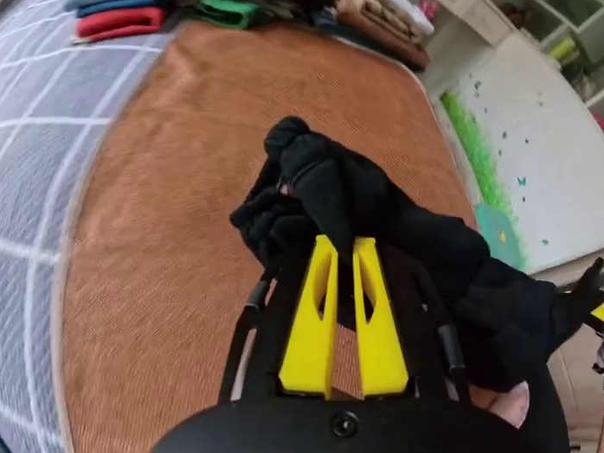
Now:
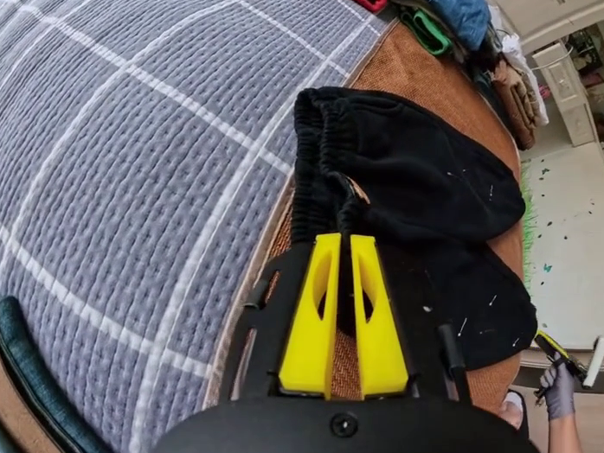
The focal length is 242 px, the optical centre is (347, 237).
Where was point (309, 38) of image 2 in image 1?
[76, 111]
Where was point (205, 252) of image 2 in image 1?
[29, 357]
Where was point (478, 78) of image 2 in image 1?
[319, 20]
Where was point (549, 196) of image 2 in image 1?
[493, 108]
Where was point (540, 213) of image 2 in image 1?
[490, 128]
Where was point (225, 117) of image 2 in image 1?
[16, 241]
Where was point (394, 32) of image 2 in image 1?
[180, 37]
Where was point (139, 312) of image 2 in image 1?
out of view
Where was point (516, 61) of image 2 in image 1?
out of view
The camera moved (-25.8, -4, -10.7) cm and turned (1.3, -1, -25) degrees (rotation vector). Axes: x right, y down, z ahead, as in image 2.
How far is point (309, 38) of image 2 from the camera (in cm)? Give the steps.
In image 1: (76, 111)
Lens distortion: too large to triangulate
Depth by eye ≈ 32.5 cm
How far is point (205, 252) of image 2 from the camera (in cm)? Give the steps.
In image 1: (29, 357)
Lens distortion: too large to triangulate
Depth by eye ≈ 20.1 cm
